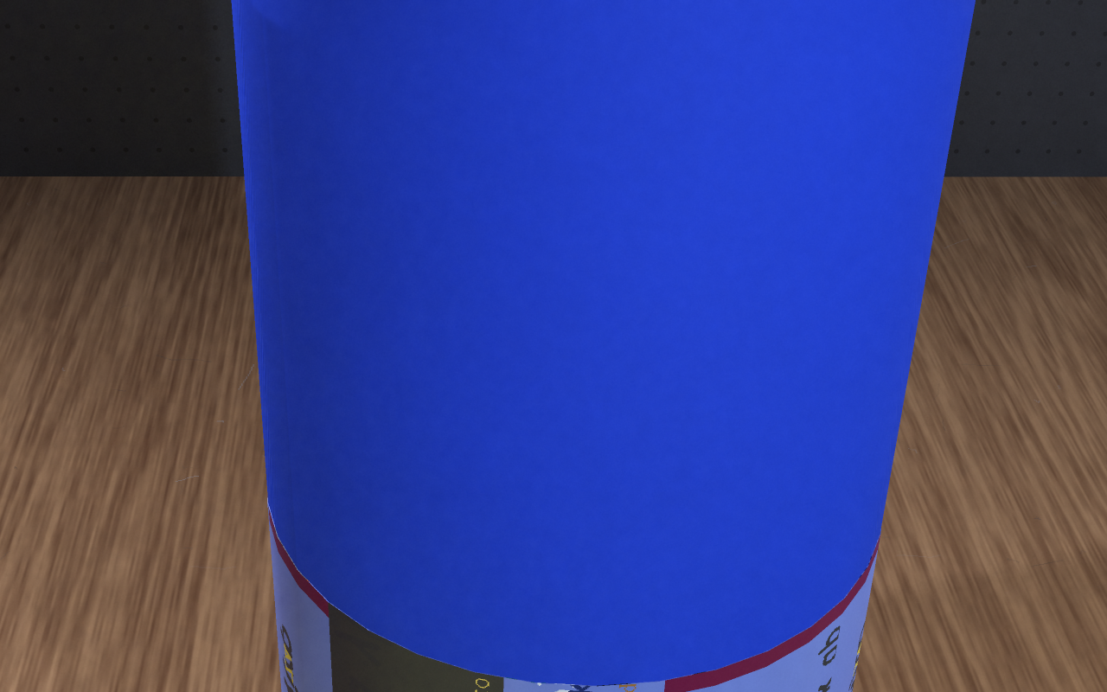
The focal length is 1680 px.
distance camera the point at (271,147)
18.8cm
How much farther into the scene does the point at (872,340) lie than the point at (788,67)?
2.9cm
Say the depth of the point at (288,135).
18.4cm
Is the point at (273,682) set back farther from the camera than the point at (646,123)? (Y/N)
Y
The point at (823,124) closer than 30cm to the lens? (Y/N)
Y
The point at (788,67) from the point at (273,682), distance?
29.3cm
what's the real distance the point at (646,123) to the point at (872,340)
4.7cm
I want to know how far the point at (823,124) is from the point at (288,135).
5.8cm
